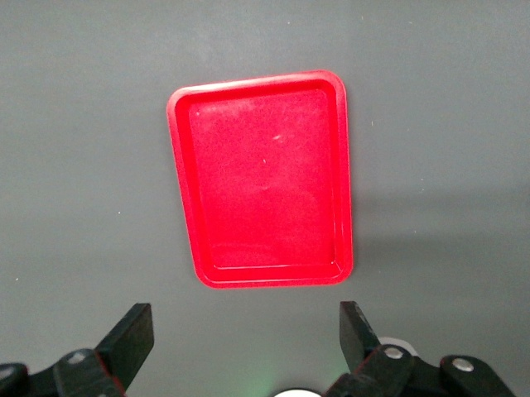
Query: How wide must the gripper open to fit around the red tray (centimeters)?
Result: 27
Query: Could you estimate how far the red tray is from the camera (centimeters)?
Result: 52
